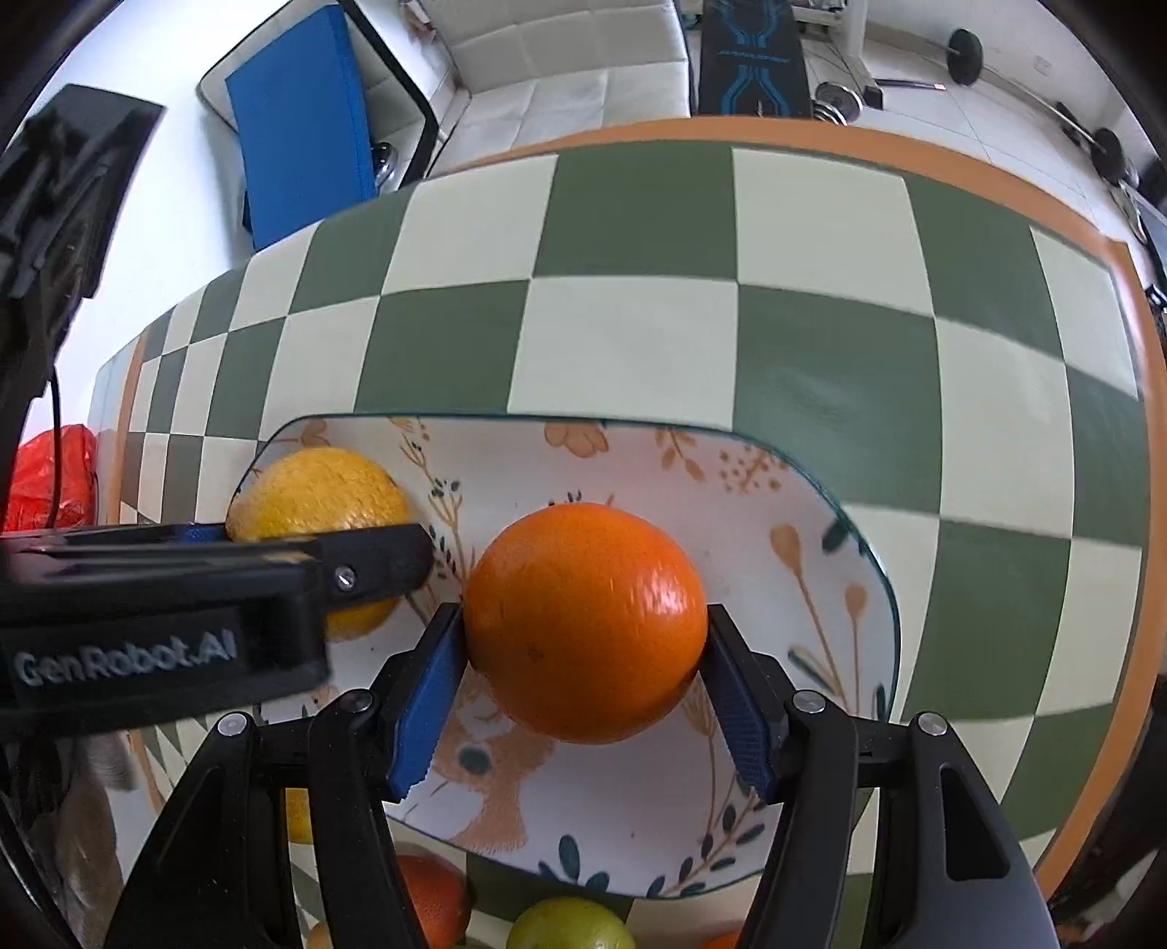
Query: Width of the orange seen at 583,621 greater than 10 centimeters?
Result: no
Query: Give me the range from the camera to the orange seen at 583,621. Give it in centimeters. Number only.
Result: 8.9
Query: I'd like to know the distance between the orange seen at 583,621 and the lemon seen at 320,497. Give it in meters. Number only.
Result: 0.078
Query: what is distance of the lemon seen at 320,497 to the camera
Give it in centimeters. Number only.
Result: 10.8
